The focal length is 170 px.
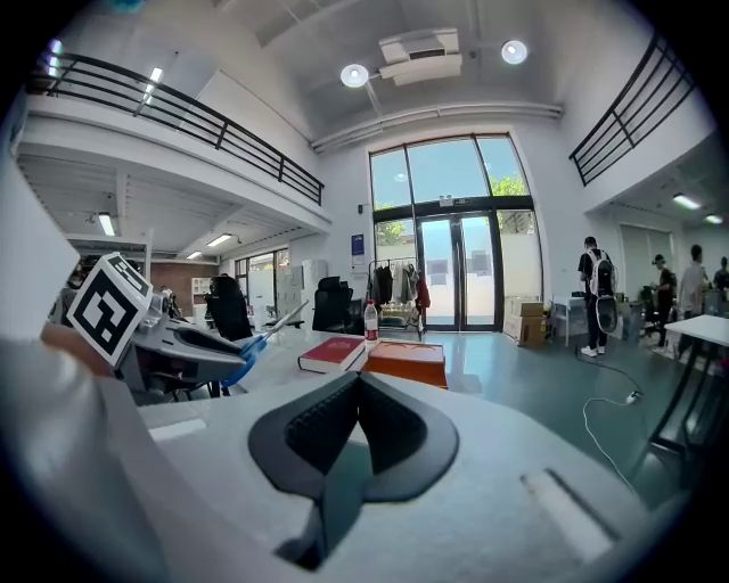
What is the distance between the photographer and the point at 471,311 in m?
3.11

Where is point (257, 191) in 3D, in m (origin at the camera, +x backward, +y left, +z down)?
(-2.302, 1.662, -1.552)

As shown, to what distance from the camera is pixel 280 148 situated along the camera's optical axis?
2.82m

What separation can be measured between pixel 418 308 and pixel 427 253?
3.994 ft

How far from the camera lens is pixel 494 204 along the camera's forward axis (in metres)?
2.80

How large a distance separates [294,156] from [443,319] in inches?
190.70

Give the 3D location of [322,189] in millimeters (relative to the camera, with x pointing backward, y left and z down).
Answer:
(-4062, 1009, -2577)

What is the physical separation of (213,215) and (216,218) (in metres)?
0.09

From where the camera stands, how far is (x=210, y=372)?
0.14 meters

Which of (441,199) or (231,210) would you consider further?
(441,199)

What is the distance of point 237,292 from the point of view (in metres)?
1.20

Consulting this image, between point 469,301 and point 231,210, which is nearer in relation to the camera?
point 231,210

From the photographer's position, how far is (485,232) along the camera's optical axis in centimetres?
295.6

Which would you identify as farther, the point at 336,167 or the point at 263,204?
the point at 336,167

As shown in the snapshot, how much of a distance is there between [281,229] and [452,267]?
4308 mm

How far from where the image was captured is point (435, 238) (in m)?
3.35

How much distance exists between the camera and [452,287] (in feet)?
10.63

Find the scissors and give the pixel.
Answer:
[259, 338]
